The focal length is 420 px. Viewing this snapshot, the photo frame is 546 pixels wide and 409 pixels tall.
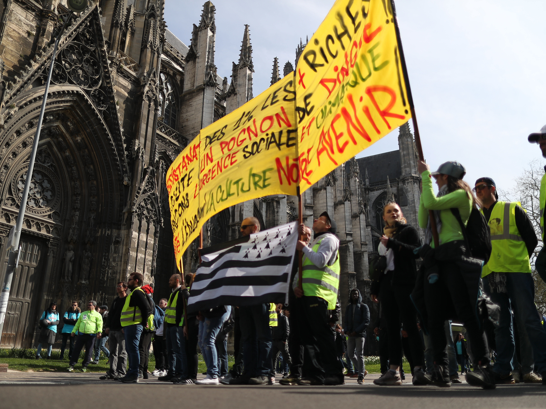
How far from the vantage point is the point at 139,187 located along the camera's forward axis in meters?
14.8

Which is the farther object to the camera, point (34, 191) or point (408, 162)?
point (408, 162)

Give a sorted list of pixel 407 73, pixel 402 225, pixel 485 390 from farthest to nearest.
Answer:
pixel 402 225, pixel 407 73, pixel 485 390

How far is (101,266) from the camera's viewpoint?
14040 mm

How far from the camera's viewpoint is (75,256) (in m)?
14.1

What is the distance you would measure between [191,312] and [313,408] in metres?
3.13

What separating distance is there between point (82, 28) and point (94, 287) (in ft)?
28.7

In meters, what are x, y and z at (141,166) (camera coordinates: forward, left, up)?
(15.13, 4.67, 1.34)

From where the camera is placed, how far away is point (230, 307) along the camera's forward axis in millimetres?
5246

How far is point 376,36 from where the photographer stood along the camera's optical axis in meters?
3.85

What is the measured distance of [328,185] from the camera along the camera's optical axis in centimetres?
3037

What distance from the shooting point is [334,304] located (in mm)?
4139

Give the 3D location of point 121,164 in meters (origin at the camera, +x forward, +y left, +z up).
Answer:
(14.86, 5.28, 1.39)

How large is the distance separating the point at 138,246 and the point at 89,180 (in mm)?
2971

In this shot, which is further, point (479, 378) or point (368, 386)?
point (368, 386)

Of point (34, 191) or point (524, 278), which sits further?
point (34, 191)

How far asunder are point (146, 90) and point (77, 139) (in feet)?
10.3

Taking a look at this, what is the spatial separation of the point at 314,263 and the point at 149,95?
14.0 meters

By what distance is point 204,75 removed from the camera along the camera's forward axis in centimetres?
2030

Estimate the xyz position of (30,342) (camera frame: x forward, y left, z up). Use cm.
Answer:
(1307, 737, -419)

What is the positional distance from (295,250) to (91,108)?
41.2ft

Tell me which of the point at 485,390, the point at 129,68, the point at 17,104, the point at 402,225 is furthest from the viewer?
the point at 129,68

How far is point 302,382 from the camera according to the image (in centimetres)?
379
